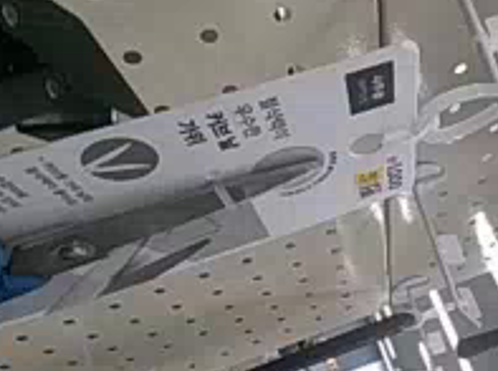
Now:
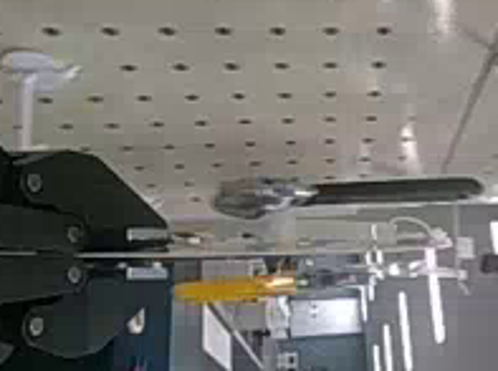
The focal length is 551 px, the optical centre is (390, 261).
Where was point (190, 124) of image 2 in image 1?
[126, 325]
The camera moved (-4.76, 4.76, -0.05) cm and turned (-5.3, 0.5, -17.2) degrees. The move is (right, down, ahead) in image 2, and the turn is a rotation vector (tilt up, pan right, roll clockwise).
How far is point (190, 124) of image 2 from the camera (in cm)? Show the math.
Match in image 1: (126, 325)
Lens distortion: small
Corrected for the turn = (126, 325) rotated by (5.3, -0.5, 17.2) degrees = (121, 193)
Parallax in x = 121 - 190 = -69 px
Pixels from centre = 121 - 390 = -269 px
Depth = (focal length * move right - pixels from centre * move ahead) / parallax = (551 * (-4.76) - (-269) * (-0.05)) / (-69) = (-2622.76 - 13.45) / (-69) = -2636.21 / (-69) = 38.2 cm
